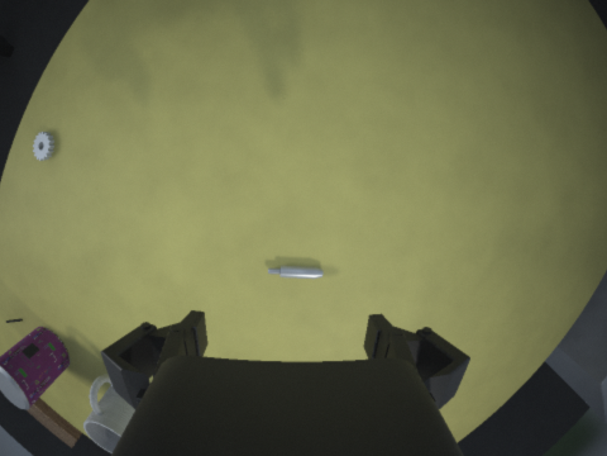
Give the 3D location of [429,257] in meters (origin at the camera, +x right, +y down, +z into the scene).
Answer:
(0.124, 0.029, 0.263)

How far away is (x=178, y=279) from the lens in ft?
0.84

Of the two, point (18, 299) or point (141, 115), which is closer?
point (141, 115)

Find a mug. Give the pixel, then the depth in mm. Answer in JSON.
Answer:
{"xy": [106, 416], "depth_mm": 222}

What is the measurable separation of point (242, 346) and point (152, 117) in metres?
0.24

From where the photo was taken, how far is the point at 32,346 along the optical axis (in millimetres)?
222

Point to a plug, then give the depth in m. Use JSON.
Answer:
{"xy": [297, 271], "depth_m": 0.249}

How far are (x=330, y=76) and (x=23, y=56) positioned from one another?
1.80 m

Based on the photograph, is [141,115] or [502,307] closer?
[141,115]

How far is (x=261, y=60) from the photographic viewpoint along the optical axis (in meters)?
0.21

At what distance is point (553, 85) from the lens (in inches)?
8.85

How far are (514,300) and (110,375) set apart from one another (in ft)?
1.30

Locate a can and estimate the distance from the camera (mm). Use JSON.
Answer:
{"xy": [30, 366], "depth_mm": 202}

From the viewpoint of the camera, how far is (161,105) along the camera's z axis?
219mm

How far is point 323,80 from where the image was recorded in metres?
0.22

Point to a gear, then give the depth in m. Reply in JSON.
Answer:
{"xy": [43, 146], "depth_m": 0.209}

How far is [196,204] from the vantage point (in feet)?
0.79

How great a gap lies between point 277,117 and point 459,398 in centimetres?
42.6

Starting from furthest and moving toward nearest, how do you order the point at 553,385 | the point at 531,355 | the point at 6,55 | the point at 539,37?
the point at 553,385 → the point at 6,55 → the point at 531,355 → the point at 539,37

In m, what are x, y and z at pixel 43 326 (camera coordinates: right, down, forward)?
(-0.365, 0.142, 0.268)

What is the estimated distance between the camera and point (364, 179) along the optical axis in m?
0.24
